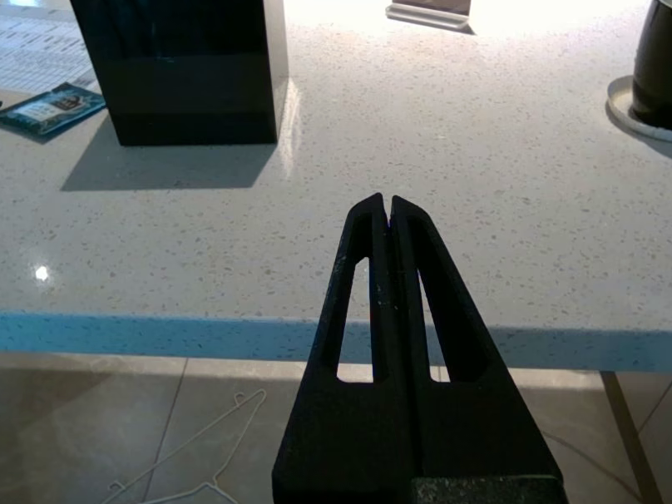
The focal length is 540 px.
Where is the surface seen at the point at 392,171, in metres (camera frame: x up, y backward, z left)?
(0.064, -0.431, -0.045)

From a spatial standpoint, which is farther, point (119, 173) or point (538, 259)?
point (119, 173)

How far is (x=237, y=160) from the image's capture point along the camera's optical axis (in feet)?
1.47

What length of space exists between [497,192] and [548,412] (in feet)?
3.34

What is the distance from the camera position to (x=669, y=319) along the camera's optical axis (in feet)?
1.04

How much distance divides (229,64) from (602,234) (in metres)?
0.30

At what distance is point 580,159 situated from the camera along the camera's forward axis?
437 millimetres

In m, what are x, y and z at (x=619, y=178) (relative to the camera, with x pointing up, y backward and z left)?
(0.058, -0.417, -0.221)

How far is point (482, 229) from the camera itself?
1.242 ft

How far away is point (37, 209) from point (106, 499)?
95.4cm

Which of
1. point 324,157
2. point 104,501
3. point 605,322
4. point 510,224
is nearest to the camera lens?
point 605,322

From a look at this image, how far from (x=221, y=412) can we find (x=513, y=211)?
1.05 meters

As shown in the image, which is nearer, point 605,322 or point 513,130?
point 605,322

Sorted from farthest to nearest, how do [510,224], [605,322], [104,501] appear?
[104,501], [510,224], [605,322]

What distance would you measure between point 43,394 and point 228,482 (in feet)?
1.73

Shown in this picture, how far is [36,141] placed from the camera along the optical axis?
47.3cm

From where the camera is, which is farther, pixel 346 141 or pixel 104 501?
pixel 104 501

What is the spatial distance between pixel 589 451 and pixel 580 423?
66 millimetres

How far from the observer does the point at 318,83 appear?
54.4 centimetres

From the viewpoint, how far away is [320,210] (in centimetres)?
39.9

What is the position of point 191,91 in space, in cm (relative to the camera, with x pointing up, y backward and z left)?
(12.8, -42.7, 11.5)

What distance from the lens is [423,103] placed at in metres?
0.51

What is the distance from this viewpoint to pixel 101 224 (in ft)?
1.29
